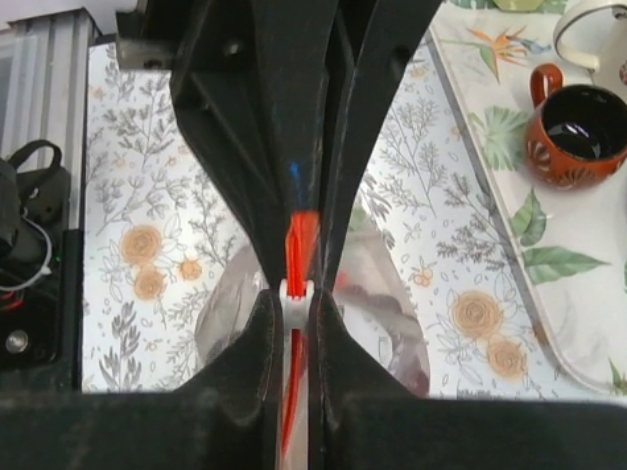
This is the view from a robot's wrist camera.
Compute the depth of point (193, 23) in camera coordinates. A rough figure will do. 14 cm
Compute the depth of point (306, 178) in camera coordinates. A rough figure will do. 14 cm
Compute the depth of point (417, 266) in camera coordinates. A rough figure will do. 45 cm
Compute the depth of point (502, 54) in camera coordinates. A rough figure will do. 52 cm
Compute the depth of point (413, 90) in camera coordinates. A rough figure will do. 52 cm
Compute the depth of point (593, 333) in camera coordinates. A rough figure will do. 41 cm
